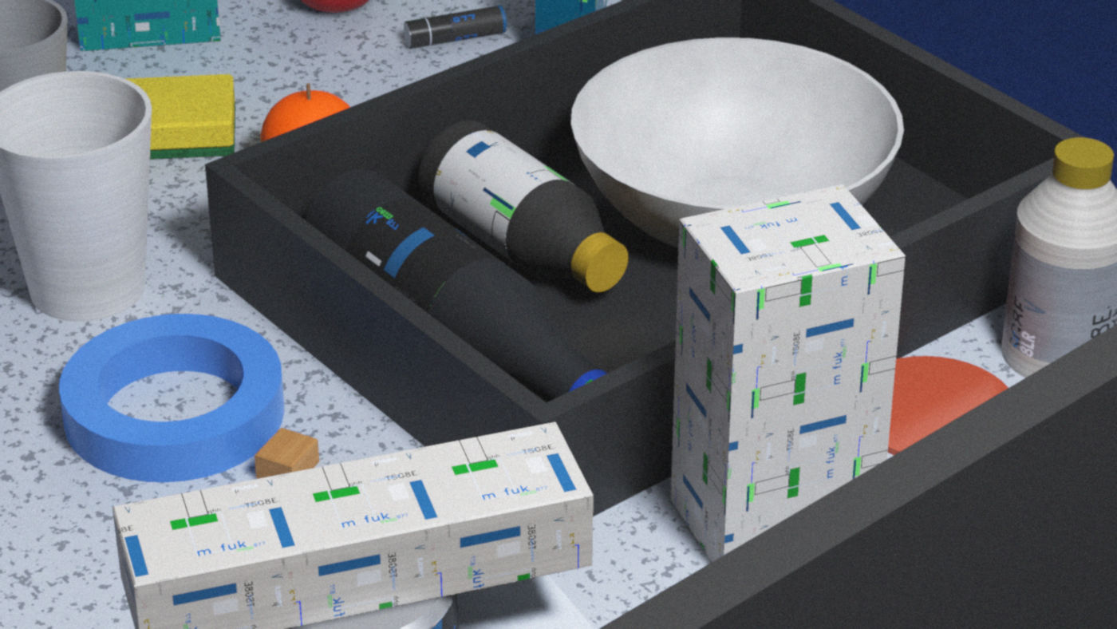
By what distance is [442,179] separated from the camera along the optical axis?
152.7cm

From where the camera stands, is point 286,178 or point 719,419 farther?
point 286,178

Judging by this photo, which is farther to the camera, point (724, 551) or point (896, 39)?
point (896, 39)

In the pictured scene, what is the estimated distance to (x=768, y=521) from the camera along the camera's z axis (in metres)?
1.295

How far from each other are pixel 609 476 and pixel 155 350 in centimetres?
26.7

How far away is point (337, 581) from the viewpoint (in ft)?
3.429

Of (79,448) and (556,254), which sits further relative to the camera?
(556,254)

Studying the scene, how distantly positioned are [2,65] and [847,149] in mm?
496

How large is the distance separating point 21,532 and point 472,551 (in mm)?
363

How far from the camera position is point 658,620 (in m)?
0.826

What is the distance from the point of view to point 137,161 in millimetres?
1439

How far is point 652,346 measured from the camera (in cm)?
146.0

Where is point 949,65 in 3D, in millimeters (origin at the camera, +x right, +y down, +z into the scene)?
(228, -146, 1566)

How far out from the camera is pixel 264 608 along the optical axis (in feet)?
3.417

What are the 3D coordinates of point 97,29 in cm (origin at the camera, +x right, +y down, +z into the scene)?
(-29.6, -18.4, 172.2)

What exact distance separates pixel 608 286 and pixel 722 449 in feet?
0.763

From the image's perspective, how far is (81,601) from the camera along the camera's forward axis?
1.293 meters
